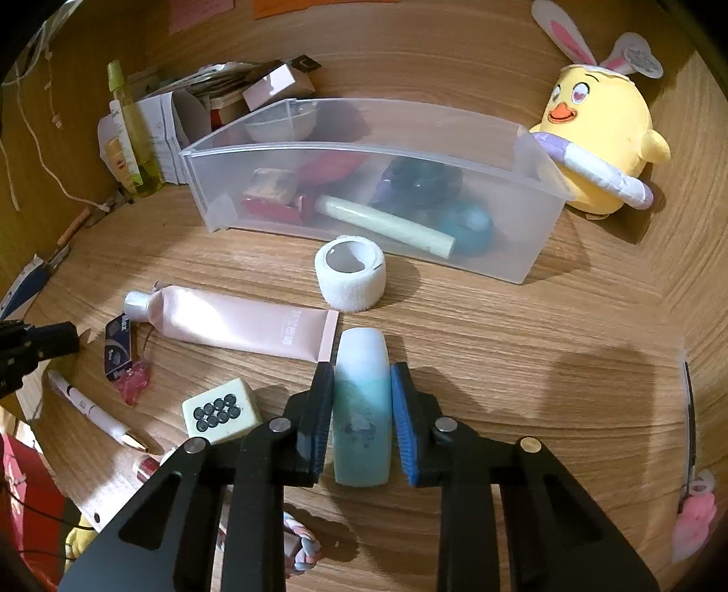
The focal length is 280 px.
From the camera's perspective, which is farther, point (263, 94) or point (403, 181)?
point (263, 94)

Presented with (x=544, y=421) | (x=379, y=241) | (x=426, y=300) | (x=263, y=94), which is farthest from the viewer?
(x=263, y=94)

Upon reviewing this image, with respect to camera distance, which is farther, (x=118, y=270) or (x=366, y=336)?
(x=118, y=270)

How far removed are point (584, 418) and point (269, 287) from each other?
0.20 meters

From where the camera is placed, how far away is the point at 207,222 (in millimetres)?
207

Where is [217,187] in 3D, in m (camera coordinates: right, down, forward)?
(-0.106, -0.086, 0.179)

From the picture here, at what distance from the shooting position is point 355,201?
0.528 ft

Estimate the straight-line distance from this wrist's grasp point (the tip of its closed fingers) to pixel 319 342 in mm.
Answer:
28

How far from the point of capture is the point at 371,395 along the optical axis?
106 millimetres

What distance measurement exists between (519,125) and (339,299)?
0.794ft

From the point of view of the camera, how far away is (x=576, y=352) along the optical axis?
5.12 inches

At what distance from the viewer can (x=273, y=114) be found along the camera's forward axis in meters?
0.23

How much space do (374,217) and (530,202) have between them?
0.09 meters

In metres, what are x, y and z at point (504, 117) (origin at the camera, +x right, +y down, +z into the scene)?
(0.196, -0.248, 0.279)

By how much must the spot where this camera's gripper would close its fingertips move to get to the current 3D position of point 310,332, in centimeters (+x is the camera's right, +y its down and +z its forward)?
(-2.6, -2.1, 1.3)

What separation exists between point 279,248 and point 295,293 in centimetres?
4.8

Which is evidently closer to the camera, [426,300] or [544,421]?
[544,421]

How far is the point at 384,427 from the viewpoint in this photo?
0.10 m

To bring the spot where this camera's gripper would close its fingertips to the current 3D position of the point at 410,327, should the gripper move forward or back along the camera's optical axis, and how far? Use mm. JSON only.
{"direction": "forward", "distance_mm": 19}

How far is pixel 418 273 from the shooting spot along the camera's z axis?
175 millimetres

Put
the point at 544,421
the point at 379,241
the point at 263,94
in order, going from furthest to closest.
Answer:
the point at 263,94, the point at 379,241, the point at 544,421

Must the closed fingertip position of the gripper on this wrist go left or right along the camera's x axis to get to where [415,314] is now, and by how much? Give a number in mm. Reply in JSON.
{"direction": "right", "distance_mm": 30}

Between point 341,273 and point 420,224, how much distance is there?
57 millimetres

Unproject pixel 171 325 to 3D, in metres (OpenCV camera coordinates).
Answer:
(-0.114, 0.014, 0.143)

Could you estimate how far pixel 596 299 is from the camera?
155mm

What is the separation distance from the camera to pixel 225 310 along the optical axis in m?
0.14
